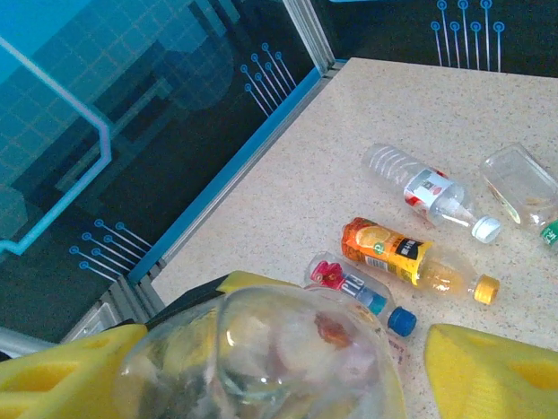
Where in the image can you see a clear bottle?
(264, 352)

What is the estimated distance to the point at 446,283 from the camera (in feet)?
1.348

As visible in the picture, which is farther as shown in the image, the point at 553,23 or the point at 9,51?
the point at 9,51

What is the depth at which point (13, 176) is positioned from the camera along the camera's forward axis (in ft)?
2.027

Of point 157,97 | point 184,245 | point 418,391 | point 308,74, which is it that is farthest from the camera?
point 308,74

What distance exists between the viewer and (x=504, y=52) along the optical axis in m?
0.574

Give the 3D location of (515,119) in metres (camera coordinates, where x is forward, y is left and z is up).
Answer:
(0.540, -0.369, 0.140)

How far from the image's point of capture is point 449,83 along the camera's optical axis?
0.648 meters

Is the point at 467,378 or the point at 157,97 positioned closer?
the point at 467,378

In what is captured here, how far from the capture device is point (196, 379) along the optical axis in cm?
7.3

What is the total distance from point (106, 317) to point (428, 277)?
664 mm

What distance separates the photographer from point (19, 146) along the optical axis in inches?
23.89

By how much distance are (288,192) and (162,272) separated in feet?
1.044

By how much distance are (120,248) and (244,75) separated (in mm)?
481

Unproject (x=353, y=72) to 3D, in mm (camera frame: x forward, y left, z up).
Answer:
(814, -172, 319)

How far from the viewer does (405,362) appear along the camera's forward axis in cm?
42.7

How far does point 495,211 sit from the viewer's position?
1.560 ft

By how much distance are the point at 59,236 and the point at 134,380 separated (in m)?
0.742
